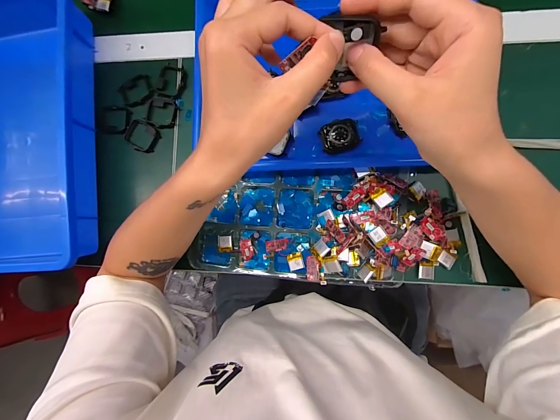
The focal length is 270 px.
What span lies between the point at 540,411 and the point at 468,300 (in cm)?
52.3

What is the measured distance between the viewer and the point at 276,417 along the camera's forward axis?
205mm

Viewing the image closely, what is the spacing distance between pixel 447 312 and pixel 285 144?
56.2 cm

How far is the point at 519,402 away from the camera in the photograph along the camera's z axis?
0.20 metres

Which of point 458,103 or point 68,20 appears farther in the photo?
point 68,20

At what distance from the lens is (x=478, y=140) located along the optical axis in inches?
6.31

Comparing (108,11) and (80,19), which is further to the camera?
(108,11)

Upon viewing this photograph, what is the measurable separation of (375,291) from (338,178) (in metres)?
0.21

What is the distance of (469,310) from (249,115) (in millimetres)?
722

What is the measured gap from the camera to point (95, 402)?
0.648ft

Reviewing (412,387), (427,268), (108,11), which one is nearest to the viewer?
(412,387)

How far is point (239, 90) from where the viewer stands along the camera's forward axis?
0.15 m

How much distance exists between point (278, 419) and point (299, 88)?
235 mm

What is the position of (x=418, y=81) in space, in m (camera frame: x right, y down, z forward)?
(0.081, -0.076, 0.157)

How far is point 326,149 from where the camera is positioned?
31.6 centimetres

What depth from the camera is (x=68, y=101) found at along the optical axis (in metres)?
0.33

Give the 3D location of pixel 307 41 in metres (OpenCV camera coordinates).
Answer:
(0.016, -0.102, 0.162)

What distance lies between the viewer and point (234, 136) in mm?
162

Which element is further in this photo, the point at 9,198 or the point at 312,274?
the point at 9,198

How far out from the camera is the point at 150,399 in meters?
0.22

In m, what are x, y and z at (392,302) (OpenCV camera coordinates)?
(0.176, 0.144, 0.417)

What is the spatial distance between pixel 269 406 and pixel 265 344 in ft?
0.20

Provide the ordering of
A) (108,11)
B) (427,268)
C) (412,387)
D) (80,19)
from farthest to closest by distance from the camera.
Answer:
(108,11)
(80,19)
(427,268)
(412,387)
